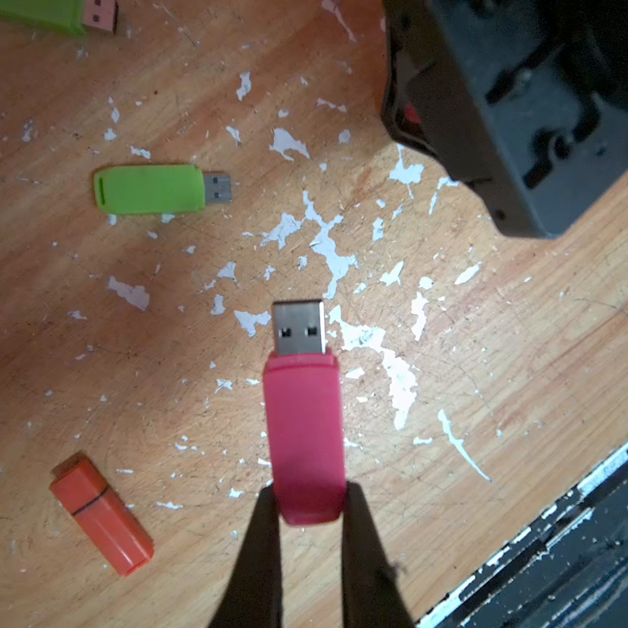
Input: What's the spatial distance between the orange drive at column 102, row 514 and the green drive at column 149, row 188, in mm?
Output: 139 millimeters
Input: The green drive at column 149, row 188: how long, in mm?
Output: 56 millimeters
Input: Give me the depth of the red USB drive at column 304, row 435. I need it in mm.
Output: 83 millimeters
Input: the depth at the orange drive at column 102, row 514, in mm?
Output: 161 millimeters
